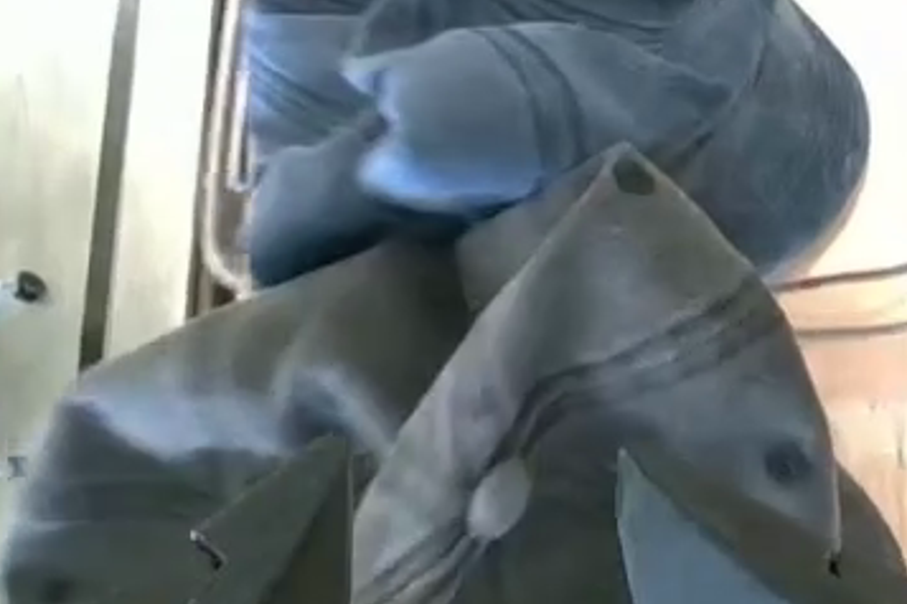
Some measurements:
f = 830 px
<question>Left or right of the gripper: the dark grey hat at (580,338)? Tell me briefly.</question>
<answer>Confirmed: right.</answer>
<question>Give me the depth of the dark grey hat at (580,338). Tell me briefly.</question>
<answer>Roughly 184 millimeters from the viewpoint.</answer>
